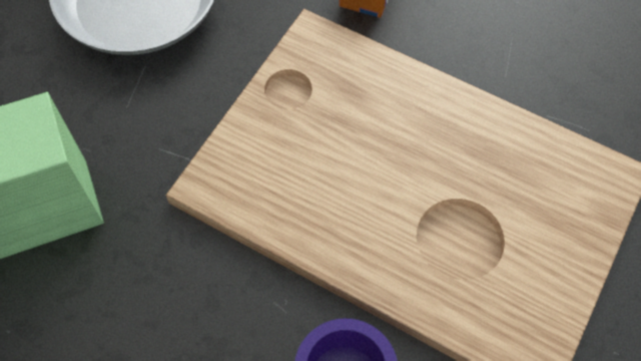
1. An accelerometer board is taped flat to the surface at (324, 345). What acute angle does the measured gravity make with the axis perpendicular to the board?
around 85 degrees
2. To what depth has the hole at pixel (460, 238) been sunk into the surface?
around 0.8 cm
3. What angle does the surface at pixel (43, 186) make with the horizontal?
around 90 degrees
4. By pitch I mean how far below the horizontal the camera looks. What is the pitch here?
around 63 degrees
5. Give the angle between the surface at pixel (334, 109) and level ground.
around 0 degrees
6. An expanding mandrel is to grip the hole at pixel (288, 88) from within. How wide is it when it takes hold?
around 2.4 cm
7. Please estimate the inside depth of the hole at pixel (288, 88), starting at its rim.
around 0.6 cm
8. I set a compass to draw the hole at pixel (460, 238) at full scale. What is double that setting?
around 4.1 cm
